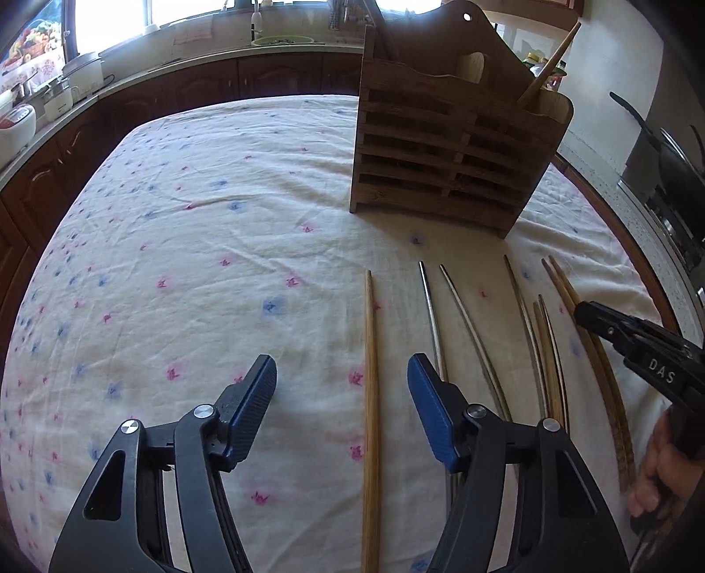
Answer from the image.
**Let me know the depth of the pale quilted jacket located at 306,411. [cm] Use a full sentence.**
I can't see the pale quilted jacket here.

**Give a pixel on the wooden utensil holder, and its distance along the optical axis in cm.**
445,163, 15.9 cm

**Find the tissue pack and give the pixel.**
I don't see the tissue pack anywhere in the frame.

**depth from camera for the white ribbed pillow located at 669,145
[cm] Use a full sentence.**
I can't see the white ribbed pillow here.

**Please compare point 430,92 and point 364,172 and say which is nearer to the camera. Use a full sentence.**
Point 430,92 and point 364,172 differ in depth, and the closer of them is point 430,92.

**How far is the flowered tablecloth located at 176,273 from where the picture was taken, in cm? Use a full sentence.**
The depth of the flowered tablecloth located at 176,273 is 15.4 cm.

